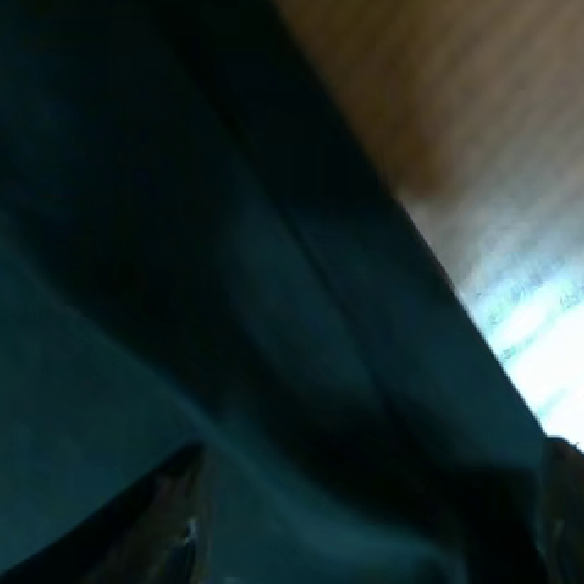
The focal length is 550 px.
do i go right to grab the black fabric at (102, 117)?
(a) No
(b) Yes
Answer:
a
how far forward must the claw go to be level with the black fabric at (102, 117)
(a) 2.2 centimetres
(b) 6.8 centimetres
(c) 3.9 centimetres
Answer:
c
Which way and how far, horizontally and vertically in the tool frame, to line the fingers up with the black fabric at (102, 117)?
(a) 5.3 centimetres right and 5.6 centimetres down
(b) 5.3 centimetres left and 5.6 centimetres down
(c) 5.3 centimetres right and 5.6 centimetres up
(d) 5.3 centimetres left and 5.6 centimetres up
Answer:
d
